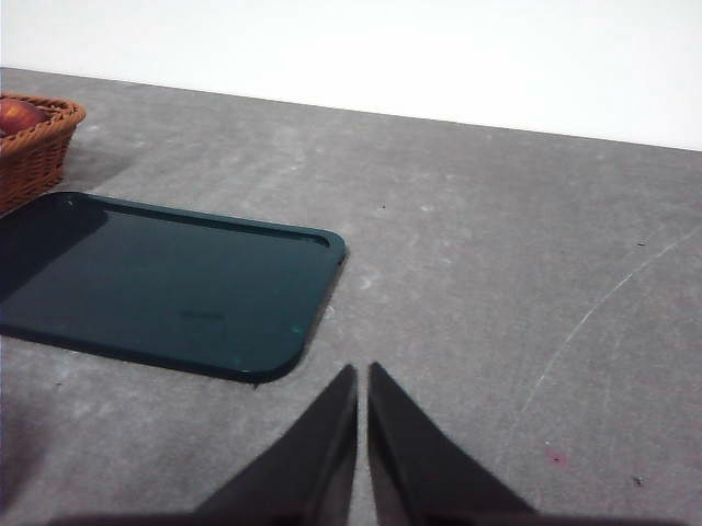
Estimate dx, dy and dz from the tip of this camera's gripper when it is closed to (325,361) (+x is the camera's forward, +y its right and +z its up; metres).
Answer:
(0.167, -0.021, -0.029)

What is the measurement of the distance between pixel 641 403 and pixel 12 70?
95.3 centimetres

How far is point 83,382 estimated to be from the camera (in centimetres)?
26.7

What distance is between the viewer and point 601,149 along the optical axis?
2.081 feet

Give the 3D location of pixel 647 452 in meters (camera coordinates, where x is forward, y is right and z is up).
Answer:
(0.251, 0.146, -0.097)

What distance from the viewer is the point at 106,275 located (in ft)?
1.118

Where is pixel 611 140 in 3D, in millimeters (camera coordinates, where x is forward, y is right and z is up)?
(665, 337, 162)

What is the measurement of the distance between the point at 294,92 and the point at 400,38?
170 mm

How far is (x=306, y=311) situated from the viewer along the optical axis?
0.317m

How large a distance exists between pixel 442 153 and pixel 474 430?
1.312 ft

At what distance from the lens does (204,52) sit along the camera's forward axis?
0.717 meters

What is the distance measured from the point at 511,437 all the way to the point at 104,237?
1.054ft

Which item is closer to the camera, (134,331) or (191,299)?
(134,331)

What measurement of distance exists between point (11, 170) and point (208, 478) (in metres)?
0.320

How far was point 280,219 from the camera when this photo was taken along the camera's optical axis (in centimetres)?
43.0

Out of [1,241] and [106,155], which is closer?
[1,241]

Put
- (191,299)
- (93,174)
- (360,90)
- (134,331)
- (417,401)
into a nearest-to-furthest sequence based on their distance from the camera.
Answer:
(417,401), (134,331), (191,299), (93,174), (360,90)

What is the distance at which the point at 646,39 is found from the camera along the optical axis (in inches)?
23.53

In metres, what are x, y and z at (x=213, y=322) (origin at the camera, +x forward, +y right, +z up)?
(0.307, -0.091, -0.038)

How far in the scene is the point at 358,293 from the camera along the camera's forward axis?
34.9cm

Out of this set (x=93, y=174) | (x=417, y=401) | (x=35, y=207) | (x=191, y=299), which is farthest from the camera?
(x=93, y=174)

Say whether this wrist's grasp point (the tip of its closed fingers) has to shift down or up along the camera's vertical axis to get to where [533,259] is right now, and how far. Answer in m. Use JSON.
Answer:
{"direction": "up", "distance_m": 0.031}

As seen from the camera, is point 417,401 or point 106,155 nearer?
point 417,401

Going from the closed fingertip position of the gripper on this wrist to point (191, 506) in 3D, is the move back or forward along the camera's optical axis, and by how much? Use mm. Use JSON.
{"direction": "forward", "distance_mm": 90}

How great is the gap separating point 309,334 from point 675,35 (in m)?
0.588

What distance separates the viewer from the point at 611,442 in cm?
25.5

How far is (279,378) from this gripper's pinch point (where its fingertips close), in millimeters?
164
